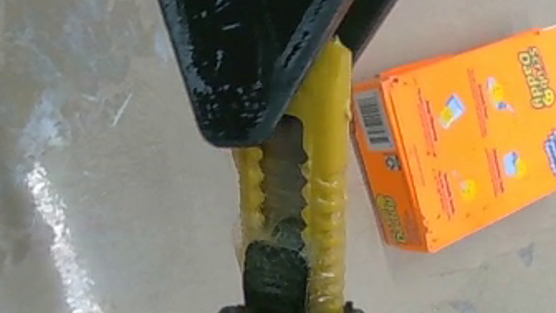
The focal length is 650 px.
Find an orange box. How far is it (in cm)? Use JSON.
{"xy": [465, 138], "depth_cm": 38.4}
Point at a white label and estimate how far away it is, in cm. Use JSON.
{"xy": [371, 105], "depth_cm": 36.8}
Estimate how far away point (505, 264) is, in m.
0.470
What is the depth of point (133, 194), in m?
0.333
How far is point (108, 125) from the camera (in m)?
0.324
